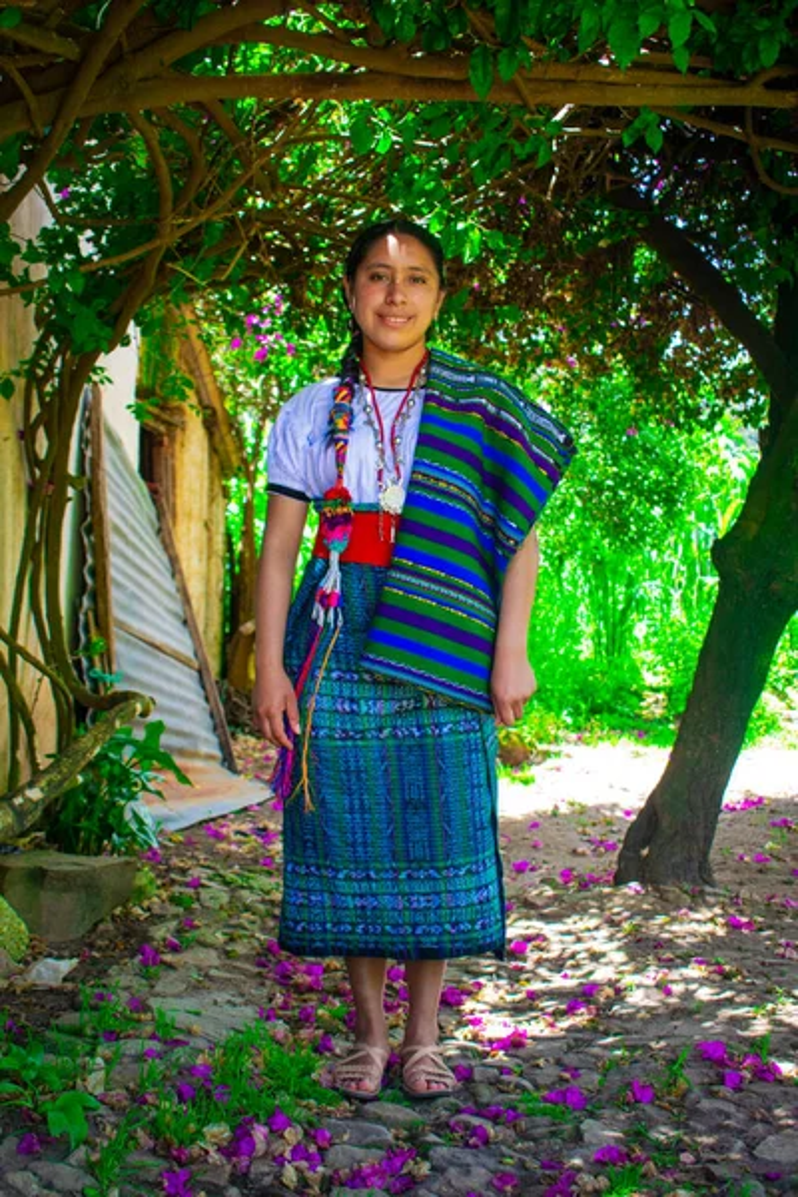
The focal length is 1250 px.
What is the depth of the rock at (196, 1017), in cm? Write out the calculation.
Edges: (156, 1014), (257, 1003)
Actual span ~ 25.5 cm
Span in the image = sqrt((257 - 156)**2 + (1014 - 1003)**2) = 102 px
Depth = focal length * actual span / span in the image = 1250 * 25.5 / 102 = 312.5 cm
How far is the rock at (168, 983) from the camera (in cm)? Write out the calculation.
Edges: (155, 984), (188, 983)
Actual span ~ 8.9 cm
Span in the image = sqrt((188 - 155)**2 + (984 - 983)**2) = 33 px
Depth = focal length * actual span / span in the image = 1250 * 8.9 / 33 = 337.1 cm
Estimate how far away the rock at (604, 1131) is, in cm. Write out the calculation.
Edges: (579, 1131), (623, 1136)
Actual span ~ 8.8 cm
Span in the image = sqrt((623 - 579)**2 + (1136 - 1131)**2) = 44 px
Depth = focal length * actual span / span in the image = 1250 * 8.8 / 44 = 250.0 cm
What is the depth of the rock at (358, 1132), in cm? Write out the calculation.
Edges: (325, 1128), (393, 1137)
Actual span ~ 13.4 cm
Span in the image = sqrt((393 - 325)**2 + (1137 - 1128)**2) = 69 px
Depth = focal length * actual span / span in the image = 1250 * 13.4 / 69 = 242.8 cm
